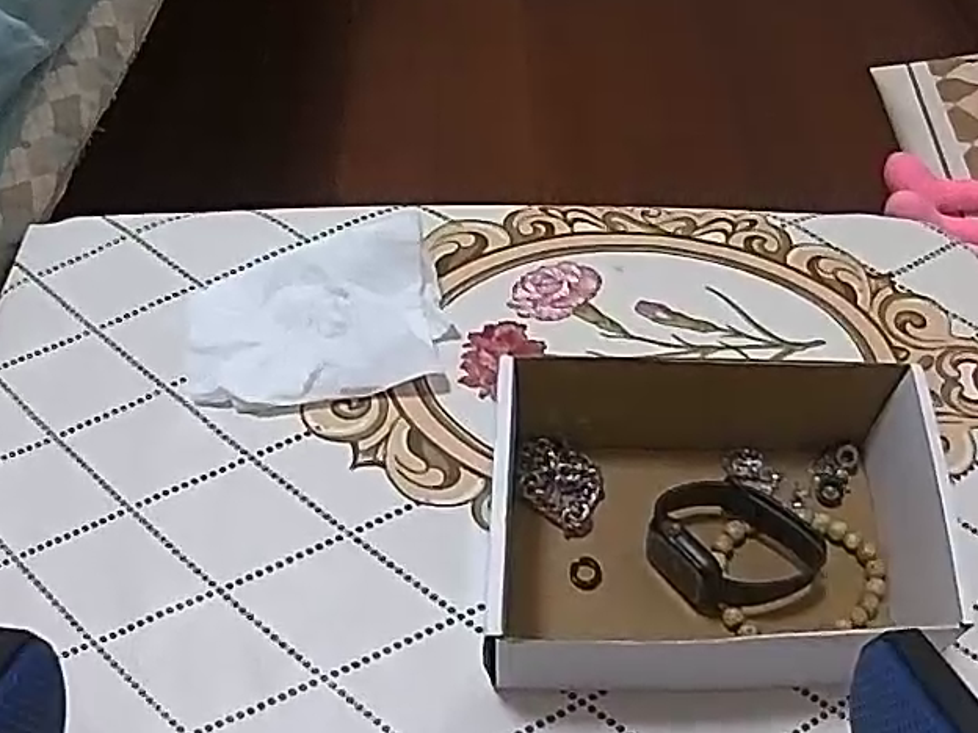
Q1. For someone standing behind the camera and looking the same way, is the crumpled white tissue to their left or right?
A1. left

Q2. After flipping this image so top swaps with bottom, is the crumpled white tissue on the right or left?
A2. left

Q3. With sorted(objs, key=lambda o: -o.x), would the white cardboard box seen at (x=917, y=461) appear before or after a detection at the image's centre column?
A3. before

